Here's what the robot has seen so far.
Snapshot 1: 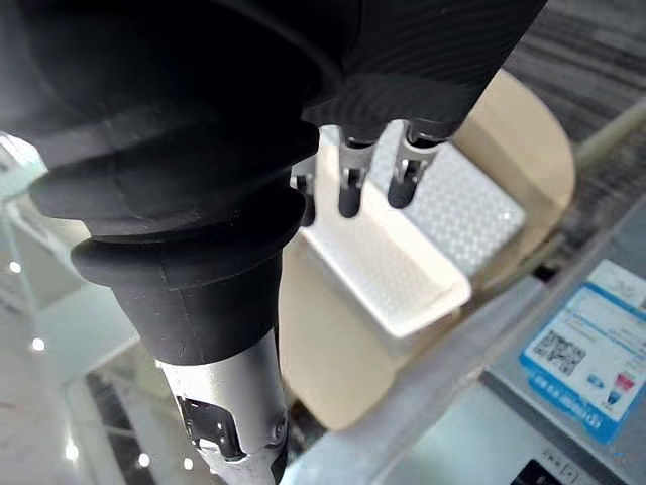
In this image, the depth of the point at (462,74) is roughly sixty-eight millimetres.
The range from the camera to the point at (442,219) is three hundred thirty-five millimetres.
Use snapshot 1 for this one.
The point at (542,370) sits one hundred ninety-four millimetres from the camera.
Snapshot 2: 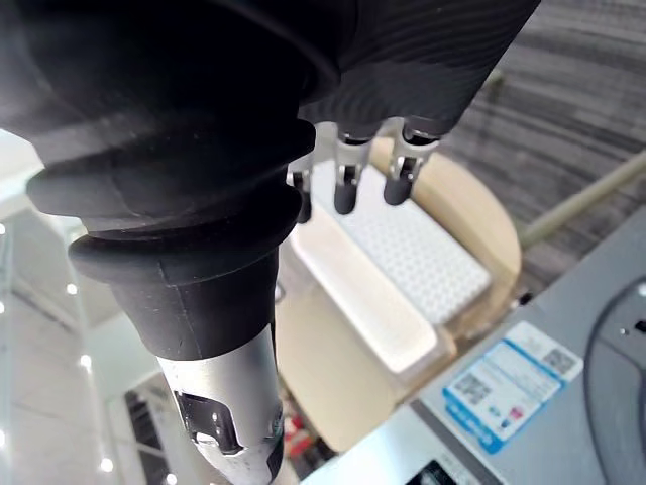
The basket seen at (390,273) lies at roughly four hundred thirty-one millimetres from the camera.
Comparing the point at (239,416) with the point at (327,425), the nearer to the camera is the point at (239,416).
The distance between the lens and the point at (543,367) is two hundred eighty-three millimetres.
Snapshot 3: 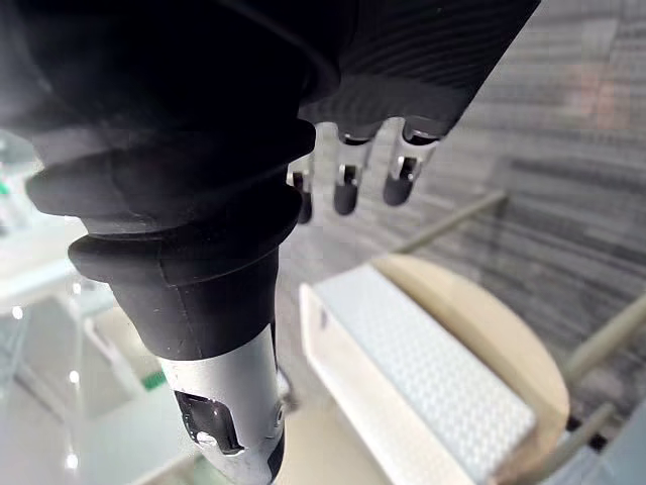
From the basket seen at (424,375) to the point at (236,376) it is three hundred ninety-nine millimetres.
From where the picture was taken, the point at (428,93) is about seventy-seven millimetres away.
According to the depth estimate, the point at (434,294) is four hundred fifty-six millimetres from the camera.
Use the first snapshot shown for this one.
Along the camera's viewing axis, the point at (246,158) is forty-seven millimetres out.
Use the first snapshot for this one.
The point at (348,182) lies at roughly one hundred fifty-five millimetres from the camera.
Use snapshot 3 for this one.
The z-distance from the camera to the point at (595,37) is four hundred ninety-one millimetres.
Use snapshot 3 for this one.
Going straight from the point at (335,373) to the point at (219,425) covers six hundred thirty-five millimetres.
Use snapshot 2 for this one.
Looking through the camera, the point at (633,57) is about four hundred ninety-seven millimetres away.
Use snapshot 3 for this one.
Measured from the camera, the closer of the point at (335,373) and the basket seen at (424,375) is the basket seen at (424,375).
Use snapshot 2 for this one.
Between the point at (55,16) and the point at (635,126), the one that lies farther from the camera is the point at (635,126).
